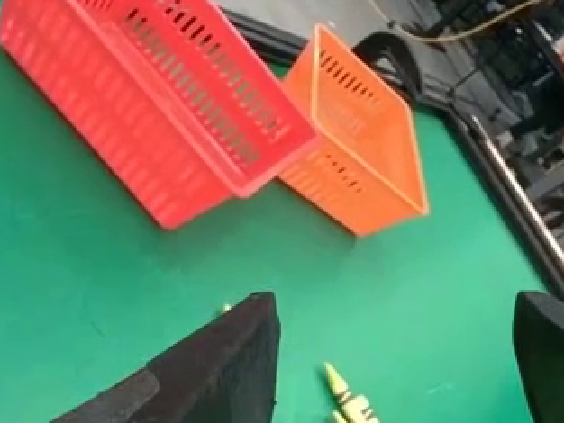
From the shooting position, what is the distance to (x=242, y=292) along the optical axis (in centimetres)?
30.4

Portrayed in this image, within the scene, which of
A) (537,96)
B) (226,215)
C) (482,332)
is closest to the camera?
(226,215)

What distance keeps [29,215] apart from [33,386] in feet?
0.233

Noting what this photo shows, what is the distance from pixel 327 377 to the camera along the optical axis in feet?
1.016

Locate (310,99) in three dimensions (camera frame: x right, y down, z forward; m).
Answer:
(0.019, -0.068, 0.359)

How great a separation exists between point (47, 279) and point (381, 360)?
0.201 metres

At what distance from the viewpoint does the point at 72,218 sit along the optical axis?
0.846ft

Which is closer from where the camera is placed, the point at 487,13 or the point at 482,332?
the point at 482,332

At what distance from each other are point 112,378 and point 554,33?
3801 millimetres

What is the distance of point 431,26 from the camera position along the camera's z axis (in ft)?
12.120

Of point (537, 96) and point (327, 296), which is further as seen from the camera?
point (537, 96)

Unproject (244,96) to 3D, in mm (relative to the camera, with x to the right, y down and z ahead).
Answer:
(-21, -67, 346)

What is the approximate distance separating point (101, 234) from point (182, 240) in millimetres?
44

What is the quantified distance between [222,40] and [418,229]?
24.8 cm

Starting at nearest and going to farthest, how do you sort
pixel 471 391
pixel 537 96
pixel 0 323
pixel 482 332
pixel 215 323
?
1. pixel 215 323
2. pixel 0 323
3. pixel 471 391
4. pixel 482 332
5. pixel 537 96

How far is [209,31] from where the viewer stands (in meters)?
0.340

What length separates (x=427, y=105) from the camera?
27.60 inches

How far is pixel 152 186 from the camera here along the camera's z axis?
0.277 m

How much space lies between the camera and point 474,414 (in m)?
0.390

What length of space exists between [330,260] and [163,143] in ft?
0.508

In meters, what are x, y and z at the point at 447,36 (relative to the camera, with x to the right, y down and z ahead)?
(1.048, -1.100, 3.593)

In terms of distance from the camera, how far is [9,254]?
23.0 centimetres

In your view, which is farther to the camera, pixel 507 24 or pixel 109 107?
pixel 507 24
